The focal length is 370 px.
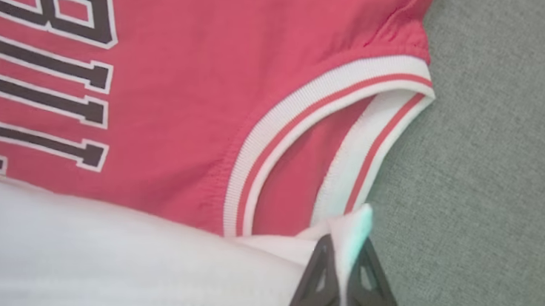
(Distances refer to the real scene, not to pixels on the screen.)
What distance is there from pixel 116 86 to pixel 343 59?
0.339 ft

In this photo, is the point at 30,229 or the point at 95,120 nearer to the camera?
the point at 30,229

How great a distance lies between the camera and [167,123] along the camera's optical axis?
18.3 cm

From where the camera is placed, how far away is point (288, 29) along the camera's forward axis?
7.22 inches

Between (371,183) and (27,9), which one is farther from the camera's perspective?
(27,9)

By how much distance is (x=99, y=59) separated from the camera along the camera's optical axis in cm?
18.6

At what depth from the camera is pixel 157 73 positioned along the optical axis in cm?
18.5

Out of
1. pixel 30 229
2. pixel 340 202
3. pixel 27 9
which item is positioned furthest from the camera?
pixel 27 9

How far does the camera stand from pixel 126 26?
0.188 metres

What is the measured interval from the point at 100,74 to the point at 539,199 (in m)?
0.225

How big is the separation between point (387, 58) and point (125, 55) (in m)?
0.119

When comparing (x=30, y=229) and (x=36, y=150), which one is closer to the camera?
(x=30, y=229)

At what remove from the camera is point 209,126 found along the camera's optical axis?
181mm

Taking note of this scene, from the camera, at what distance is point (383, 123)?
0.173 m

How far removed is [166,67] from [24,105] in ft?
0.208

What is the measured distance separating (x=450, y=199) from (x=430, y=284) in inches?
1.79

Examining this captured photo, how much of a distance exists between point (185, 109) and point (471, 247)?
157mm

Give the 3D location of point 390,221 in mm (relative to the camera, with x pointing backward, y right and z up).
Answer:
(-173, 58, -33)

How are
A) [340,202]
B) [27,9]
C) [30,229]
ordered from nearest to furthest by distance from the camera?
[30,229] → [340,202] → [27,9]

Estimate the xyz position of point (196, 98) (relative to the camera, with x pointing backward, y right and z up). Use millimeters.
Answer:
(-183, -34, 24)

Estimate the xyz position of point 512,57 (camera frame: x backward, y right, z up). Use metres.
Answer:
(-0.182, 0.125, 0.052)

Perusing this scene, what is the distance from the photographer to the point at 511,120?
178 mm

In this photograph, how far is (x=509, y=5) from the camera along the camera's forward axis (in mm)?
187
